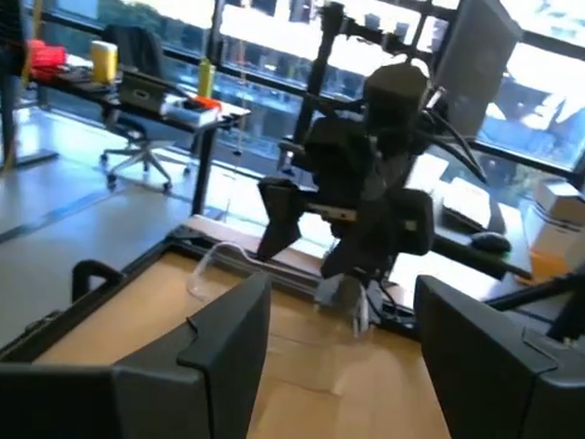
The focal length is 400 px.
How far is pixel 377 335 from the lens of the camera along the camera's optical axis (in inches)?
28.08

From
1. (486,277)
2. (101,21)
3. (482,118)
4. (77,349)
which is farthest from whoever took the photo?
(101,21)

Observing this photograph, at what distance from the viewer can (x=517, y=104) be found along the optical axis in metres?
3.103

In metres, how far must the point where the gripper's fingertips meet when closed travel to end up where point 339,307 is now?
0.642

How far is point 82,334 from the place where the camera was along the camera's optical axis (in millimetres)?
556

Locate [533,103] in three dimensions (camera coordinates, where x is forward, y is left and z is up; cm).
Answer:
(307.0, -193.3, 93.4)

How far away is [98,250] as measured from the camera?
219.5 cm

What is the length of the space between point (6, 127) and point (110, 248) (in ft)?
3.823

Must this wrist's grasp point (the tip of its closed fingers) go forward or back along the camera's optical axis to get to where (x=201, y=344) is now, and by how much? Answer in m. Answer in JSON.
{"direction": "back", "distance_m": 0.043}

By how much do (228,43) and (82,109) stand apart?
60.53 inches

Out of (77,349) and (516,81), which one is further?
(516,81)

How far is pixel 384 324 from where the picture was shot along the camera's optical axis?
0.734 meters

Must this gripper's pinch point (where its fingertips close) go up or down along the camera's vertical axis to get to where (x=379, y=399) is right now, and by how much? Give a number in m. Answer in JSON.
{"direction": "down", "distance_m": 0.250}

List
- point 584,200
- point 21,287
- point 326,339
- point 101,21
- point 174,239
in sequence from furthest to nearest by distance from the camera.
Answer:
point 101,21 → point 584,200 → point 21,287 → point 174,239 → point 326,339

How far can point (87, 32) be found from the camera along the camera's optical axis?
3.517m

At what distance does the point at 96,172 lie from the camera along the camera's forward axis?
3086 millimetres

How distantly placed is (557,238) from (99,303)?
334.1cm

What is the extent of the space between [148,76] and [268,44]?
63.83 inches

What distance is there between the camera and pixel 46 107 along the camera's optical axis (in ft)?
12.427

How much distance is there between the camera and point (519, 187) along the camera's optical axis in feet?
10.669

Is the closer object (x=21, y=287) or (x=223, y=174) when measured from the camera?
(x=21, y=287)

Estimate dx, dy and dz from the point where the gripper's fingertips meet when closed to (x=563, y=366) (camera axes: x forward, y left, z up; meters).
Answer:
(-0.053, -0.026, -0.002)

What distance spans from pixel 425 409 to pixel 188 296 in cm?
42.2

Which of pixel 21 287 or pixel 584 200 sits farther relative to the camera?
pixel 584 200

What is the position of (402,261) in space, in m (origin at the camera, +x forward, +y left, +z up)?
(1.024, -0.291, -0.111)

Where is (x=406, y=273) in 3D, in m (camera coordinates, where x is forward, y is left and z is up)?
(0.966, -0.283, -0.135)

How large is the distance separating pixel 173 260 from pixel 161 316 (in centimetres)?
16.2
